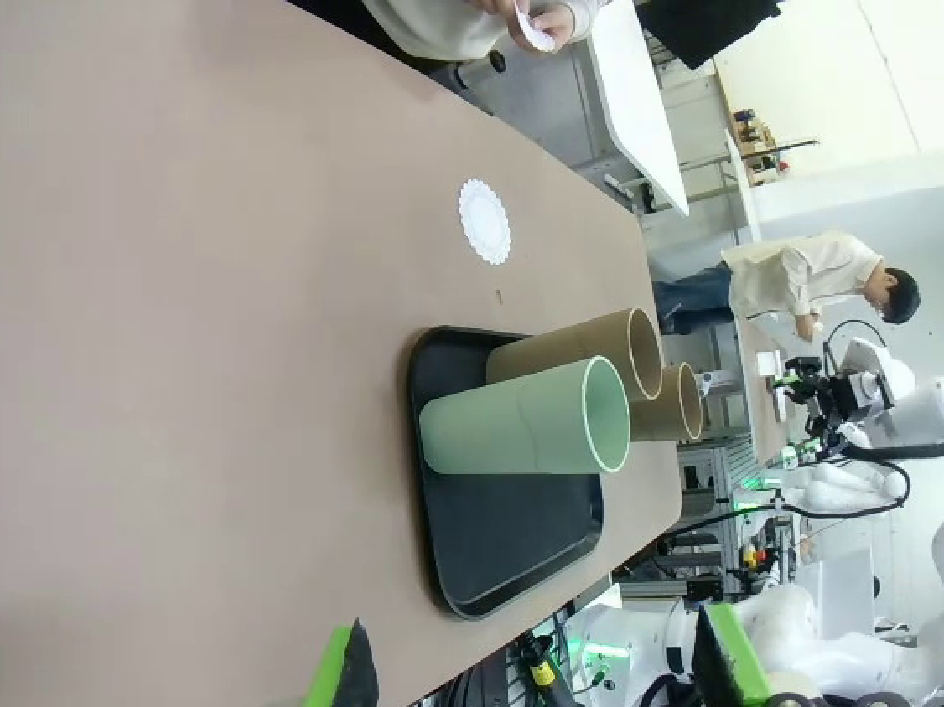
* **the mint cup at (x=527, y=438) width estimate:** 73 mm
* **the mint cup at (x=527, y=438) end-to-end length:** 172 mm
* **the tray at (x=508, y=553) camera range:** 593 mm
* **depth at the mint cup at (x=527, y=438):** 436 mm
